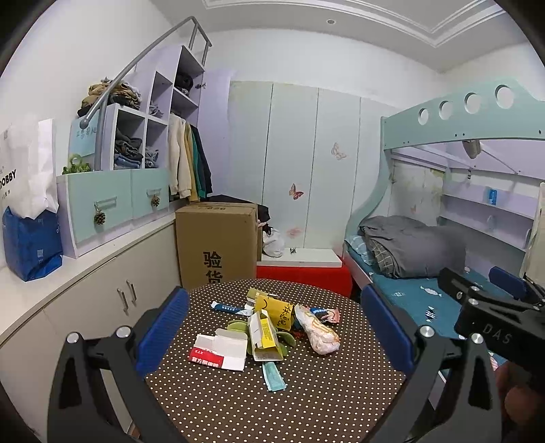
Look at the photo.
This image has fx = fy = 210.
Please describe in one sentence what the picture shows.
The picture shows a furnished room in which a dark, white-dotted surface holds a pile of packages and wrappers, with shelves of clothing on the left, a bed on the right, and black gripper parts in the foreground.
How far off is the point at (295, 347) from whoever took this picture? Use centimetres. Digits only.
38.1
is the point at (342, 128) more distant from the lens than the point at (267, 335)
Yes.
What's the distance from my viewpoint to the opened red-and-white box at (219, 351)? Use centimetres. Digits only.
34.0
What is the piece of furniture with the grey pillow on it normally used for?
Sleeping or resting.
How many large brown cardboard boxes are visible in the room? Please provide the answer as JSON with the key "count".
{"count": 1}
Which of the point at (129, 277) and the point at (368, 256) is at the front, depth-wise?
point at (129, 277)
